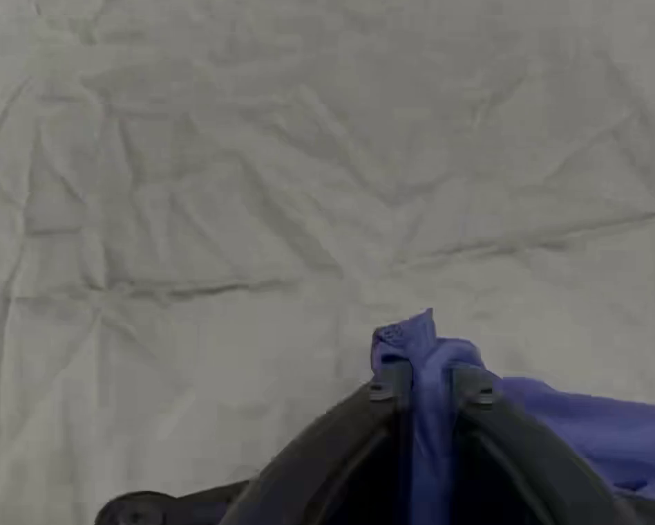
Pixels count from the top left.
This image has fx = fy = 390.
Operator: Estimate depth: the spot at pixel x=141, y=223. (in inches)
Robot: Looks like 6.9 inches.
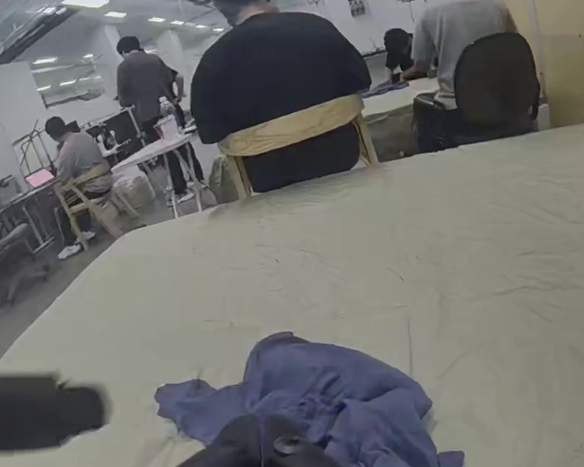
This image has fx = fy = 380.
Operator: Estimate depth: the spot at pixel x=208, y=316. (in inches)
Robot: Looks like 26.8 inches.
